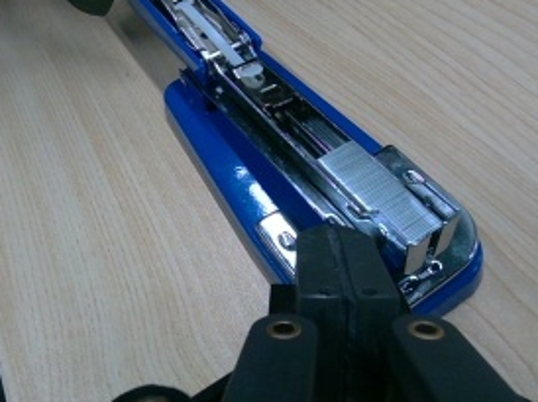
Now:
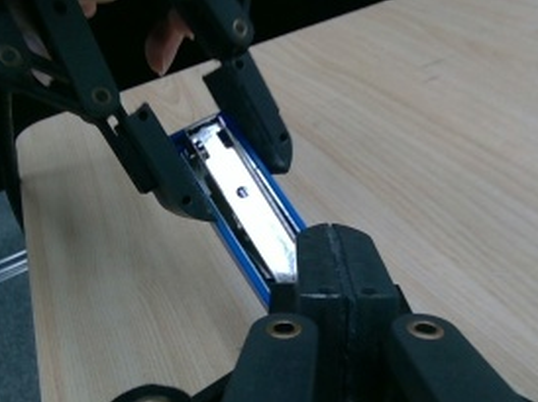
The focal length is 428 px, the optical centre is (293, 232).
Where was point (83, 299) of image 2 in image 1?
out of view
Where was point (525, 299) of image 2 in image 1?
[381, 30]
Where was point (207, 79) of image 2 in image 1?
moved
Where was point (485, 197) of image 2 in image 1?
out of view
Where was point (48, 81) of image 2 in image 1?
moved
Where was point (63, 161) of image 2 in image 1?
out of view
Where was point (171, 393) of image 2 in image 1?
on the gripper
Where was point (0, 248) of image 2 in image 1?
out of view
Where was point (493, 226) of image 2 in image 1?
out of view
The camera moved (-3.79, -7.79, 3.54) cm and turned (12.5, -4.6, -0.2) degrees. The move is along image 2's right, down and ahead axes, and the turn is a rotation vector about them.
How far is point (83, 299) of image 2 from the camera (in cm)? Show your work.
Same point in image 1: out of view, so can't triangulate
Depth by eye: about 21.2 cm
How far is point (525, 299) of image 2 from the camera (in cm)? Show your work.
Same point in image 1: (381, 30)
Lens distortion: small
With the camera's turn undone = (381, 30) rotated by (-12.5, 4.6, 0.2) degrees = (410, 133)
Parallax in y = 133 - 299 = -166 px
Pixels from centre = 133 - 232 = -99 px
Depth = (focal length * move down - pixels from centre * move ahead) / parallax = (428 * (-7.79) - (-99) * 3.54) / (-166) = (-3334.12 - (-350.46)) / (-166) = -2983.66 / (-166) = 18.0 cm
